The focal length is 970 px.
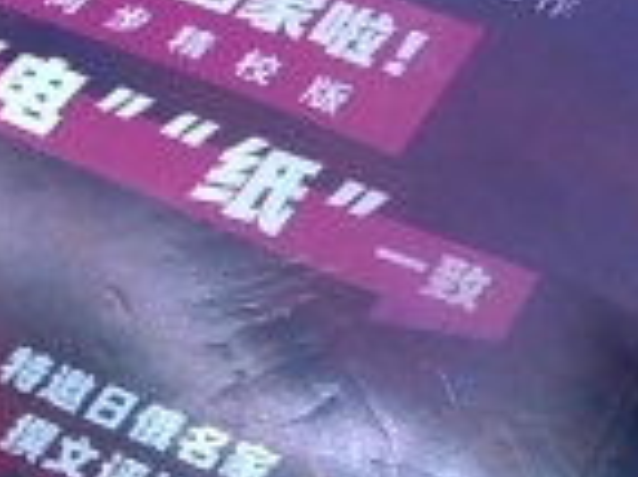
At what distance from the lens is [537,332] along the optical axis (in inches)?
4.34

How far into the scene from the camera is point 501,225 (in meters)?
0.116

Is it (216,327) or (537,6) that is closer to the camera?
(216,327)

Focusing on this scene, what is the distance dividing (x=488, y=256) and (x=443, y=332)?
11mm

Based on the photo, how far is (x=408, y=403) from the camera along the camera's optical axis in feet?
0.347

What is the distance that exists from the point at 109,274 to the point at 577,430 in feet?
0.176

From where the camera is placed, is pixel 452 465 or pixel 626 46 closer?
pixel 452 465

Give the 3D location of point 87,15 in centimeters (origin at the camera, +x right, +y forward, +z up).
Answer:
(-3.2, 12.8, 3.0)

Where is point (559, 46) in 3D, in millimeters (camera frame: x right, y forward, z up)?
(31, 129, 25)

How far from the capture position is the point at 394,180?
11.9 cm

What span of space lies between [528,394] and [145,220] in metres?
0.047

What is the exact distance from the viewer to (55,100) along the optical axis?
0.122m

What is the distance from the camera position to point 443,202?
117 millimetres

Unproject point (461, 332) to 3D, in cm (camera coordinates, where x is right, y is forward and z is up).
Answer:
(1.5, 11.0, -1.0)

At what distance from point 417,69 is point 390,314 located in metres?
0.034

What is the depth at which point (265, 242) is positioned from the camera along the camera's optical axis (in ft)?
0.374

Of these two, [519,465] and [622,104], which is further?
[622,104]

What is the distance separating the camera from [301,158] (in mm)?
119

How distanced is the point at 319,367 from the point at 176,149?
0.108ft

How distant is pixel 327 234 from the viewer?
0.377ft
